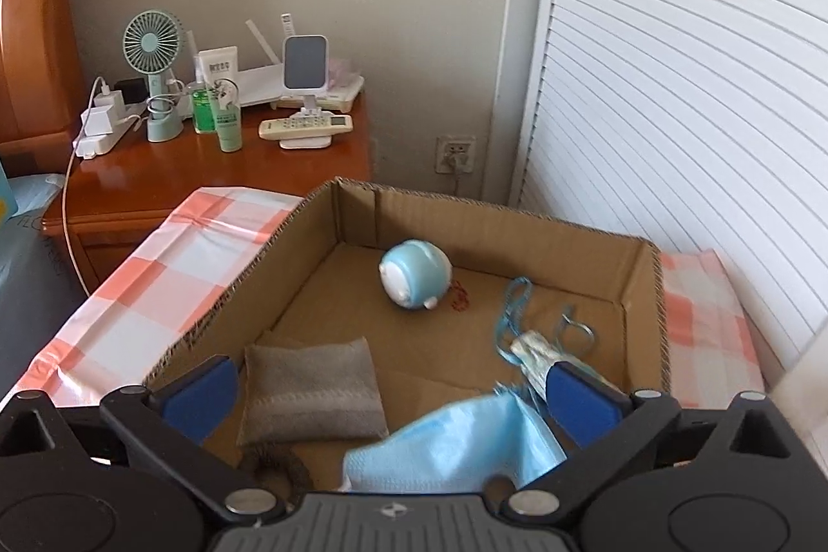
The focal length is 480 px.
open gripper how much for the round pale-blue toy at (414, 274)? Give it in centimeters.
around 4.8 cm
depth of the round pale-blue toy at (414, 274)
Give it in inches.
around 12.4 in
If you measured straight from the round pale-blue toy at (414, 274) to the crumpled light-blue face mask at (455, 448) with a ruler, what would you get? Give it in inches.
around 5.1 in
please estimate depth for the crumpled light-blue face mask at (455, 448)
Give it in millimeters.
around 211 mm
